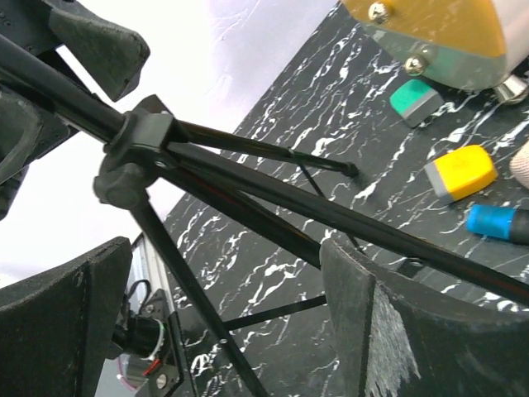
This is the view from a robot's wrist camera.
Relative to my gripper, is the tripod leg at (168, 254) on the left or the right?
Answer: left
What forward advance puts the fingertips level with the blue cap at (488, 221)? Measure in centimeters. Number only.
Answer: 9.4
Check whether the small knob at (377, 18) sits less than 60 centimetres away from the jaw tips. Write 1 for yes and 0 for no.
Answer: 1
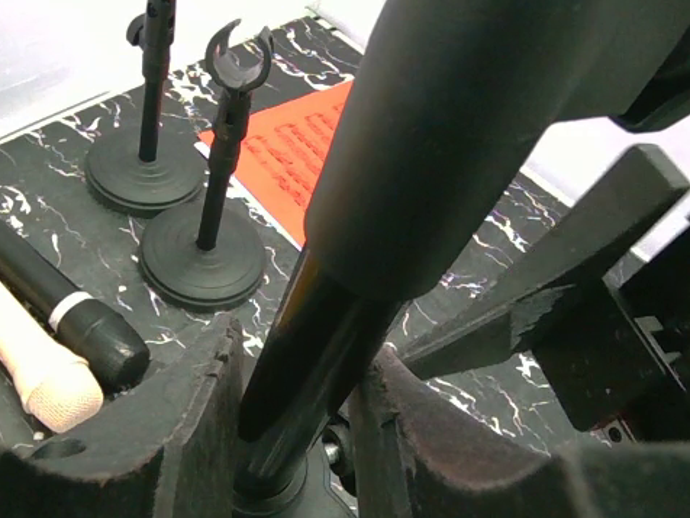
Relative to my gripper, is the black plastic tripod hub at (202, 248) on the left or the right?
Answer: left
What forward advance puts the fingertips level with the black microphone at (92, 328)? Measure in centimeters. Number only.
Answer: 16.6
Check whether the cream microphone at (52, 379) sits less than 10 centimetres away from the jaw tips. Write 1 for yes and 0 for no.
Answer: 0
